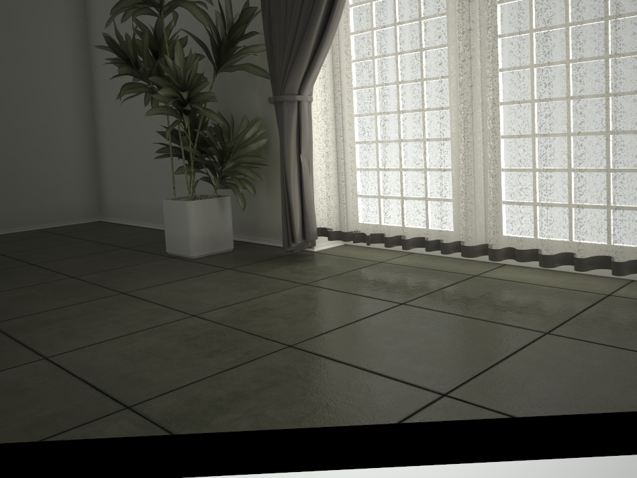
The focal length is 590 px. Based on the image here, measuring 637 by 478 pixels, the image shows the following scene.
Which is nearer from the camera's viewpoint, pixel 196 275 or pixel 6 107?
pixel 196 275

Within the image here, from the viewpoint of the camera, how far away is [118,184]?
5.51 metres

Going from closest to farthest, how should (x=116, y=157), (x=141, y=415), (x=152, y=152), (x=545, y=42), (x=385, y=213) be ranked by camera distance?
1. (x=141, y=415)
2. (x=545, y=42)
3. (x=385, y=213)
4. (x=152, y=152)
5. (x=116, y=157)

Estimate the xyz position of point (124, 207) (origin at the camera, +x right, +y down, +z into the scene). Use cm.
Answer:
(-179, -29, 548)

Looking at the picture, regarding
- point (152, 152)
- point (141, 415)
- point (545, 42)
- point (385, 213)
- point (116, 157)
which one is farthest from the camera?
point (116, 157)

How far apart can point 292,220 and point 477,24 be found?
4.62 feet

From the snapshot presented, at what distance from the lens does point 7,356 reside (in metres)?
2.11

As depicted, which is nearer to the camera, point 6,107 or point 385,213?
point 385,213

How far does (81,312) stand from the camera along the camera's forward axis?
260cm

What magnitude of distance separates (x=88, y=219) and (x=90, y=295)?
3125 mm

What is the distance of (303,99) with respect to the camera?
3.27m

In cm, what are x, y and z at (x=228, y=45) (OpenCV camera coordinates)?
(-53, -114, 343)

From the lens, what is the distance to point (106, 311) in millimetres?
2591

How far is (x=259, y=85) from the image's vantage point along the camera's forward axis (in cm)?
387

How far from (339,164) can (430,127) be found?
67 centimetres

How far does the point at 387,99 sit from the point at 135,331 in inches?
65.9

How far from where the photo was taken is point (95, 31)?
5.43 m

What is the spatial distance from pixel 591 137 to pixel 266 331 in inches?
59.5

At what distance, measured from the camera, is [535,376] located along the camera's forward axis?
169cm

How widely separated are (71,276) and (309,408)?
2.21 metres

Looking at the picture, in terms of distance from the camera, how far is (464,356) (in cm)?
187

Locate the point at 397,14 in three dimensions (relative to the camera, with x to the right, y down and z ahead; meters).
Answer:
(0.41, -1.17, 2.98)

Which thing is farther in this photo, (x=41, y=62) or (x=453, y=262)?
(x=41, y=62)
